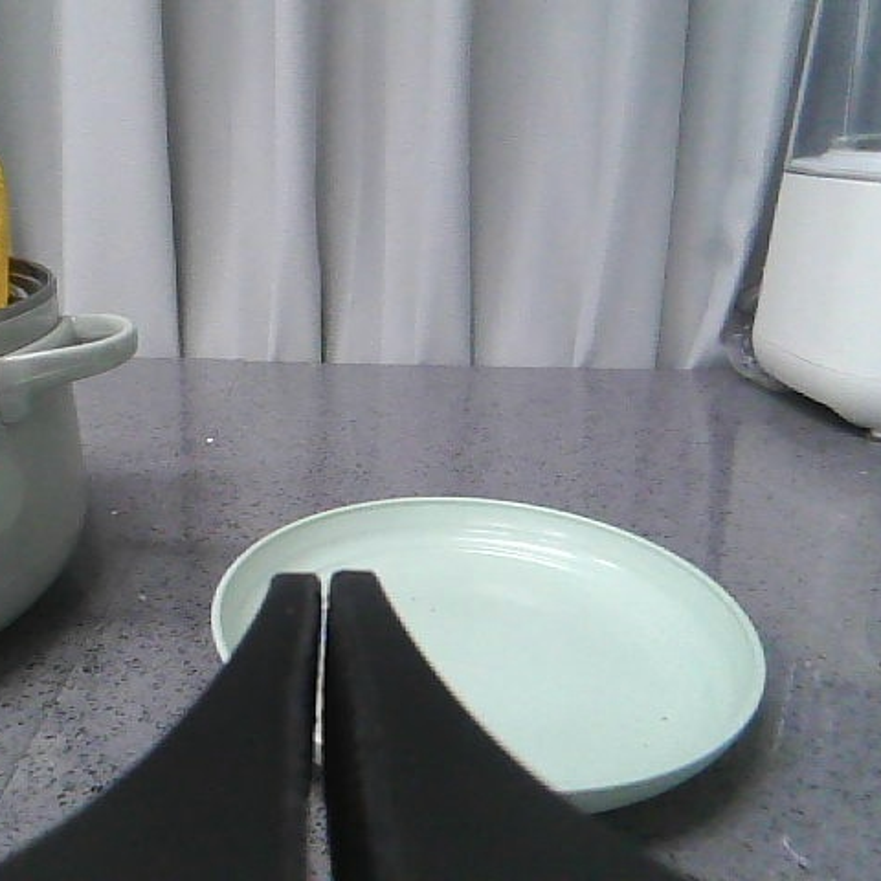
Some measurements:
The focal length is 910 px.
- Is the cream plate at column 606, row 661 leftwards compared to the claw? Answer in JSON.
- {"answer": false}
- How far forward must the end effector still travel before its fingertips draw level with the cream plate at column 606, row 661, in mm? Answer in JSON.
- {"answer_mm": 186}
